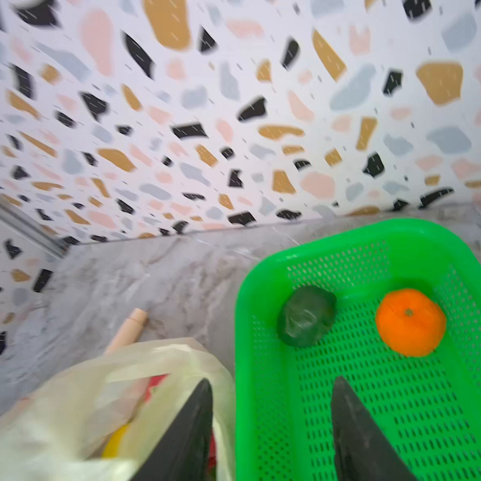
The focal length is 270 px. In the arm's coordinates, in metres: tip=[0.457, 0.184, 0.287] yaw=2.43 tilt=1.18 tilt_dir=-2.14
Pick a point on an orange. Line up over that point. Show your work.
Orange: at (411, 321)
Going straight down, the gripper lands at: (349, 450)
Error right in the picture: about 0.090 m
Error up in the picture: about 0.099 m
Picture right, in the arm's axes = (cos(yaw), sin(yaw)) = (cos(2.43), sin(2.43)) = (-0.757, 0.653)
Picture up, in the arm's axes = (-sin(yaw), cos(yaw)) = (-0.653, -0.757)
Move = error right * picture right + error up * picture up = 0.090 * (-0.757, 0.653) + 0.099 * (-0.653, -0.757) = (-0.133, -0.016) m
Goal = tip + move = (0.457, 0.184) + (-0.133, -0.016) = (0.324, 0.168) m
Length of the move = sqrt((-0.133)^2 + (-0.016)^2) = 0.134 m
Lined up already (within 0.02 m)? 0.134 >= 0.02, so no
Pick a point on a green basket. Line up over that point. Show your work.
Green basket: at (475, 411)
Going straight down, the gripper lands at: (349, 450)
Error right in the picture: about 0.133 m
Error up in the picture: about 0.026 m
Picture right, in the arm's axes = (cos(yaw), sin(yaw)) = (cos(2.43), sin(2.43)) = (-0.757, 0.653)
Picture up, in the arm's axes = (-sin(yaw), cos(yaw)) = (-0.653, -0.757)
Move = error right * picture right + error up * picture up = 0.133 * (-0.757, 0.653) + 0.026 * (-0.653, -0.757) = (-0.118, 0.067) m
Goal = tip + move = (0.457, 0.184) + (-0.118, 0.067) = (0.339, 0.251) m
Length of the move = sqrt((-0.118)^2 + 0.067^2) = 0.136 m
Lined up already (within 0.02 m)? 0.136 >= 0.02, so no
